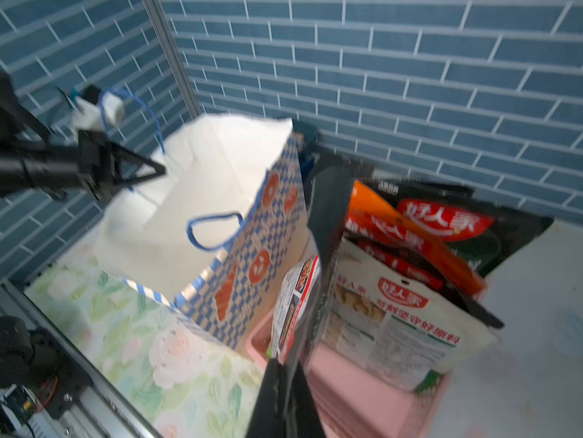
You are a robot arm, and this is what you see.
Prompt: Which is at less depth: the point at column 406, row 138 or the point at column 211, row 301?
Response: That's the point at column 211, row 301.

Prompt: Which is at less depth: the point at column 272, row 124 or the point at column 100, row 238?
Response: That's the point at column 100, row 238.

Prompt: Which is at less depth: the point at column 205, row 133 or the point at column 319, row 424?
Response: That's the point at column 319, row 424.

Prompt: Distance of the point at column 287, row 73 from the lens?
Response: 701 millimeters or so.

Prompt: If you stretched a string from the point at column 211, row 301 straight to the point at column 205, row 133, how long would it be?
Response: roughly 282 millimeters

